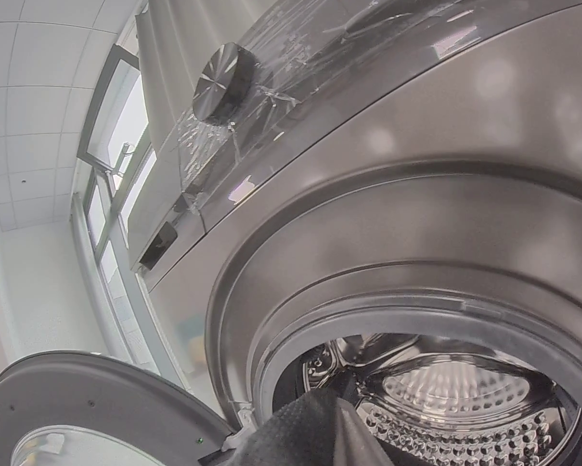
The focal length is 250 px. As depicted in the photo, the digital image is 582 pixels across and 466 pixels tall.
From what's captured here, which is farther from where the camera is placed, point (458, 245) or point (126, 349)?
point (126, 349)

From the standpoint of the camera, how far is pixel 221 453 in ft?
0.679

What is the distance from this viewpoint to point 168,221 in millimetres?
231

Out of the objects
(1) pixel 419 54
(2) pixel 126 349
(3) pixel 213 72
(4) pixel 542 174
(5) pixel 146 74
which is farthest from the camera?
(2) pixel 126 349

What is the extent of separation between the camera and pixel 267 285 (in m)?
0.186

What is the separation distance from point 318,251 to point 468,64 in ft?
0.414

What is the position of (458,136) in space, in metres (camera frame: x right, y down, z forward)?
(0.070, -0.043, 0.091)

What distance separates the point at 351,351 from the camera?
0.478 metres

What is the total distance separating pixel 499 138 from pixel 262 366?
0.223 m

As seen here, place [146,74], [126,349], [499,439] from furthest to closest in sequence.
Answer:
1. [126,349]
2. [146,74]
3. [499,439]

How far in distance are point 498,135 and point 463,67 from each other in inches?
1.33

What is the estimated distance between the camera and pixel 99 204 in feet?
8.738

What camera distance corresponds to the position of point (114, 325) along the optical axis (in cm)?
284.9

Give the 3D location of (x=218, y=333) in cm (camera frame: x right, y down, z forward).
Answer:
(-7.4, 9.8, 23.4)

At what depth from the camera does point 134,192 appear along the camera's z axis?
6.767 feet

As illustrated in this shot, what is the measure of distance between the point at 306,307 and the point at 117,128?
2920 millimetres

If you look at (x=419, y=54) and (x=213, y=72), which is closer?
(x=419, y=54)

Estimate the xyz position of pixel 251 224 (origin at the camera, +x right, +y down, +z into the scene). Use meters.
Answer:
(-0.027, -0.006, 0.172)

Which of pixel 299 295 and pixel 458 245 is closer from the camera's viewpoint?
pixel 458 245

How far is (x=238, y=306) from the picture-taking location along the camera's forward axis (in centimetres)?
21.0

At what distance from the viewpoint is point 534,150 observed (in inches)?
2.84

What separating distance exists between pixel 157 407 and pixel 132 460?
0.075 m

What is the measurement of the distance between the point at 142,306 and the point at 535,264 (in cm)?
280.1
